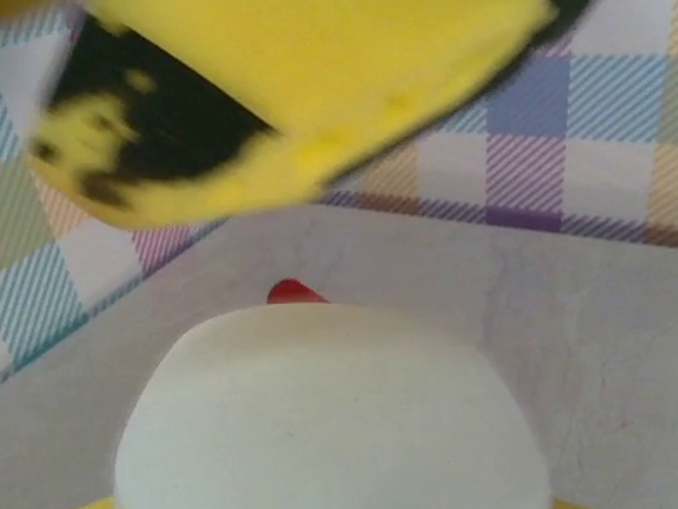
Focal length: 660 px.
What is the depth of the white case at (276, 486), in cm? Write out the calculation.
Real span ≈ 4.3 cm
Edge pixels: (114, 486), (550, 486)
Span in the image = 550 − 114 = 436 px
Depth = focal length × real span / span in the image = 660 × 4.3 / 436 = 6.5 cm
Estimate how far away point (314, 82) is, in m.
0.070
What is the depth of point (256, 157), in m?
0.072
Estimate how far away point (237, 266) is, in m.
0.702
